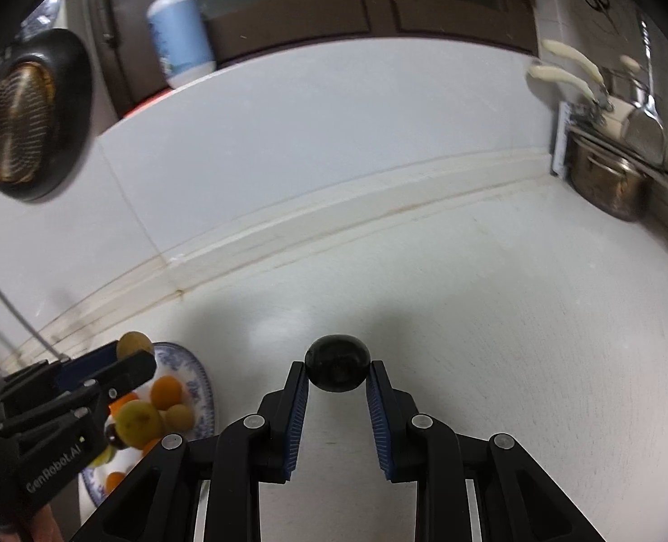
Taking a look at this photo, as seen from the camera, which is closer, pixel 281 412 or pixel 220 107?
pixel 281 412

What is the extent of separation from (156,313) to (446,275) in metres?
0.377

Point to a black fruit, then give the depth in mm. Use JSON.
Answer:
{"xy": [337, 369], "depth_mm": 108}

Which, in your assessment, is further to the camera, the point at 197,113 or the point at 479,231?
the point at 479,231

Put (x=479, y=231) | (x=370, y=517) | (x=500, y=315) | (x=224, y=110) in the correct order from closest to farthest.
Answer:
(x=370, y=517), (x=500, y=315), (x=224, y=110), (x=479, y=231)

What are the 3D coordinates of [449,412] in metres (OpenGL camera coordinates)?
(0.087, -0.105, -0.177)

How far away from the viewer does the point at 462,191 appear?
393mm

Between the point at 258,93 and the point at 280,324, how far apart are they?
0.830 feet

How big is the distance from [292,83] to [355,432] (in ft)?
1.124

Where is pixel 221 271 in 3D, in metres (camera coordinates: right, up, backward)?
(-0.151, 0.001, -0.355)

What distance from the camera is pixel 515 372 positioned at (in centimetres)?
18.4

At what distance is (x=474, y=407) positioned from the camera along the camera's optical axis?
6.85 inches

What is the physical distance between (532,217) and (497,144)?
14.3 cm

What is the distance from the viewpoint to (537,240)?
294 millimetres

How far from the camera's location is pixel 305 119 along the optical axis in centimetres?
28.7

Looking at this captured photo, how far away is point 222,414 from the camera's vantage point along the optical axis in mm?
209

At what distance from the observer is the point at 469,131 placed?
0.350m

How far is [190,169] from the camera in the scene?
0.277 meters
